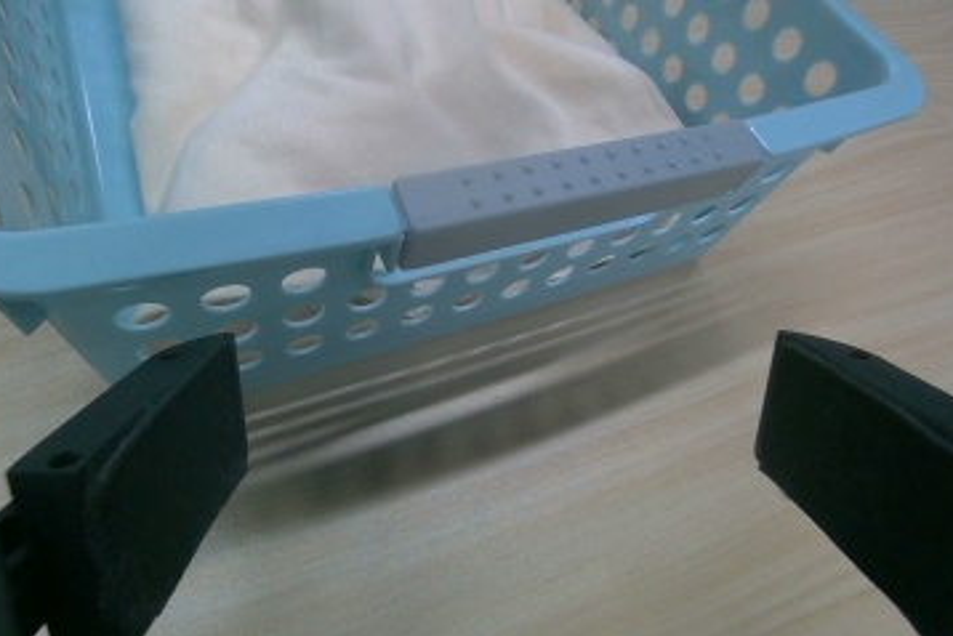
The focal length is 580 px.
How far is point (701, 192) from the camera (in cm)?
12.0
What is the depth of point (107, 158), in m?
0.185
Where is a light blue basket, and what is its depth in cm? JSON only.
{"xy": [336, 275], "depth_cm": 12.0}
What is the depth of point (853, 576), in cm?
16.5
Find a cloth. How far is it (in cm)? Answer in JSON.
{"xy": [307, 97], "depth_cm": 16.7}
